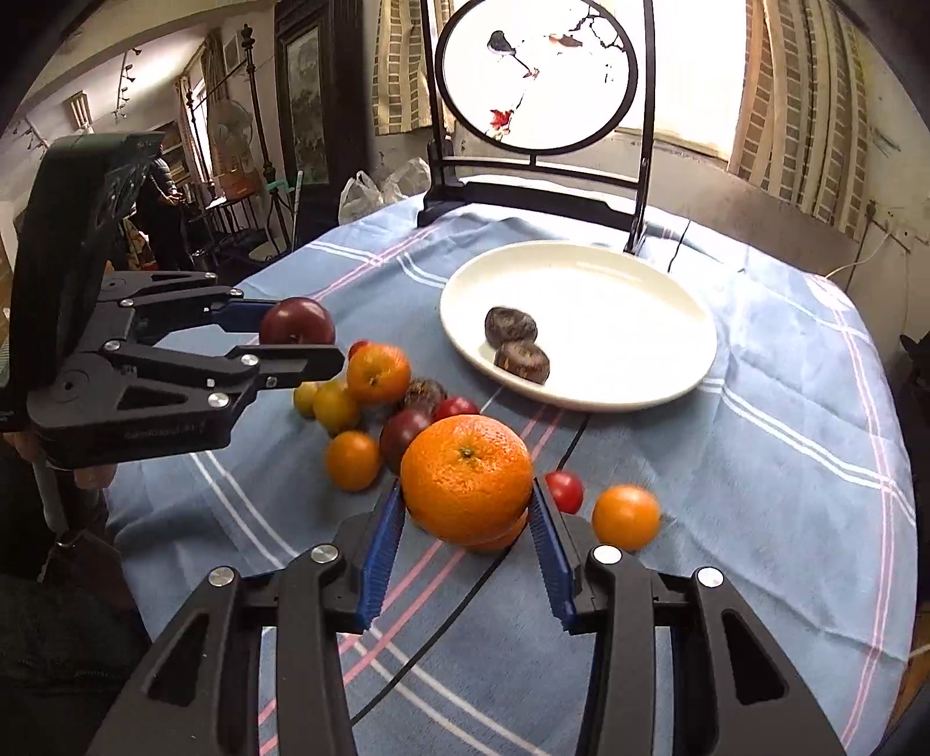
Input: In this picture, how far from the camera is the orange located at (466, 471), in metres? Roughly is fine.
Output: 0.10 metres
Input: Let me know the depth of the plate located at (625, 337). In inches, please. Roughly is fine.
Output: 12 inches
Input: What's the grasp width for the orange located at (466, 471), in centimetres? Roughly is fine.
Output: 4 centimetres
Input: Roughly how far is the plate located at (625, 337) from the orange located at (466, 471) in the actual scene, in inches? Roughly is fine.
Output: 10 inches
